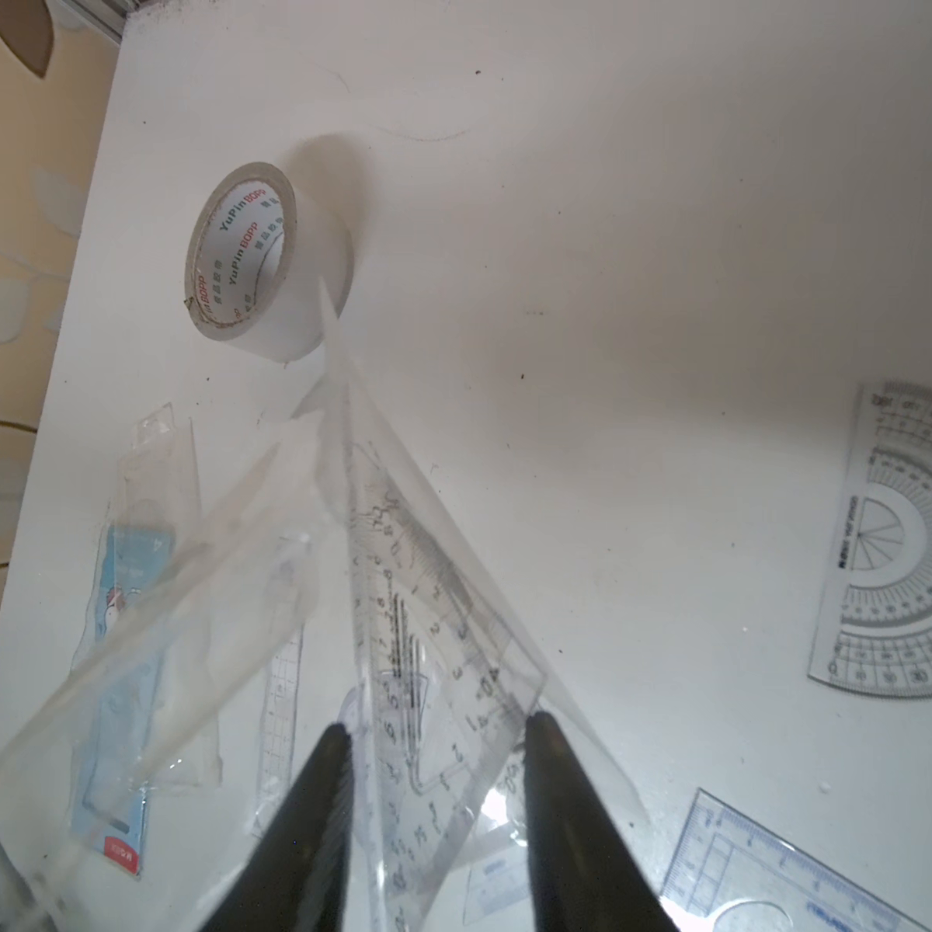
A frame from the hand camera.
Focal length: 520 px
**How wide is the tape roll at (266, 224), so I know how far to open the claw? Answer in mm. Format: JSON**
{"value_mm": 104}

